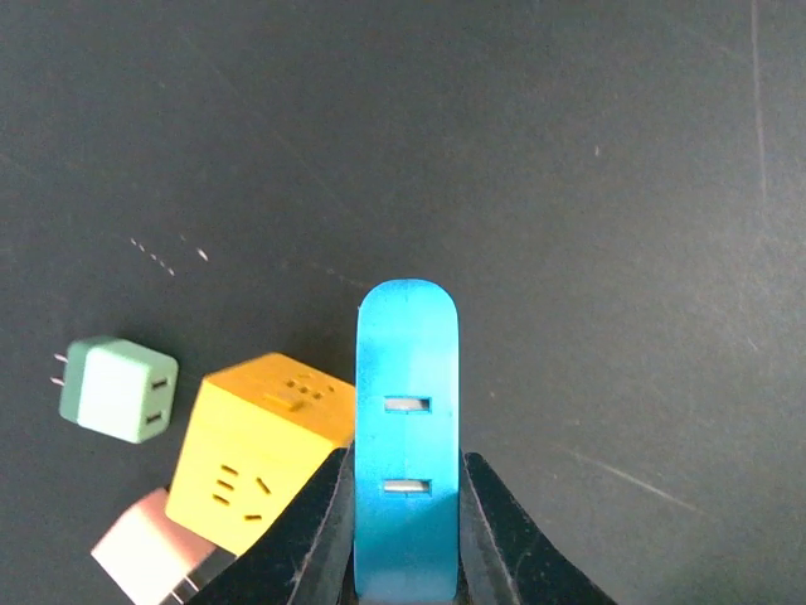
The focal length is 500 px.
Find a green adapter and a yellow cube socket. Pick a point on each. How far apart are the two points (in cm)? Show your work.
Green adapter: at (120, 390), depth ≈ 23.1 cm
Yellow cube socket: at (253, 455), depth ≈ 17.8 cm
Gap in the image plane ≈ 8.1 cm
Depth gap = 23.1 − 17.8 = 5.3 cm
Straight-line distance = √(gap in the image plane² + depth gap²) = √(8.1² + 5.3²) = 9.7 cm
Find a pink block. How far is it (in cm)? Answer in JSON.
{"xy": [149, 555], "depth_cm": 23.7}
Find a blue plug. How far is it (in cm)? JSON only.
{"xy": [406, 380], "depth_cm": 7.8}
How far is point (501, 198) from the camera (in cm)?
20.8
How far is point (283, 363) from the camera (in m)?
0.224
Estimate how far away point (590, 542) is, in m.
0.212
